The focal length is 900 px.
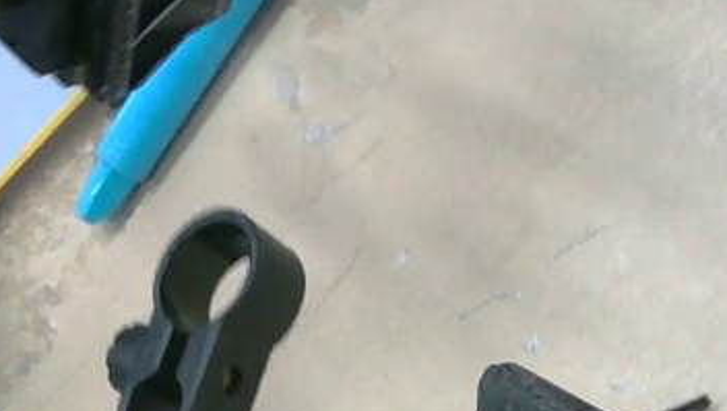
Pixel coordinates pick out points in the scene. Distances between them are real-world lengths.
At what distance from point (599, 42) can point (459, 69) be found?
2.40 inches

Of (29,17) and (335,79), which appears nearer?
(29,17)

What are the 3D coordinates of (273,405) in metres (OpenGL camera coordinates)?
(-0.042, -0.092, -0.405)

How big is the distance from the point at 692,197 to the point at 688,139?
2.3cm

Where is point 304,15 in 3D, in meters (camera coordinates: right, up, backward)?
(-0.033, 0.099, -0.482)

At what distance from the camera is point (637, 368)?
33.2 cm

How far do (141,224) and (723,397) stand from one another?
0.308 meters

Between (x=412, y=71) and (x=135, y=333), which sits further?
(x=412, y=71)

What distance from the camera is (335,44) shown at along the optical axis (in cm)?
46.4

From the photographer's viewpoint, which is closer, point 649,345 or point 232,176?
point 649,345

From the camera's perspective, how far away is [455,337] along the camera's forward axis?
372mm

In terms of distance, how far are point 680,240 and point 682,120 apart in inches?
1.84

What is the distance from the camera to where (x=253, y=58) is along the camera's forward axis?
49.1cm

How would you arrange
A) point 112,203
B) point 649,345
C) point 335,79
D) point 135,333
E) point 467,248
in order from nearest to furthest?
point 135,333 < point 649,345 < point 467,248 < point 335,79 < point 112,203

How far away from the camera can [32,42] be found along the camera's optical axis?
0.307 meters

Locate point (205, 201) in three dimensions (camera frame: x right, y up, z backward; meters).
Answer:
(-0.085, 0.002, -0.474)

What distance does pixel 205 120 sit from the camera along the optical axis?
49.5cm

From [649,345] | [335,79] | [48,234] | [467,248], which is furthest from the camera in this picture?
[48,234]

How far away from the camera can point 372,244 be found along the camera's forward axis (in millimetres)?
408

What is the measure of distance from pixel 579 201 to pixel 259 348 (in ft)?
0.674

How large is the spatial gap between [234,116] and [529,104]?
0.165 metres

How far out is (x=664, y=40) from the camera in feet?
1.226

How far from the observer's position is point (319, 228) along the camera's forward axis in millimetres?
428
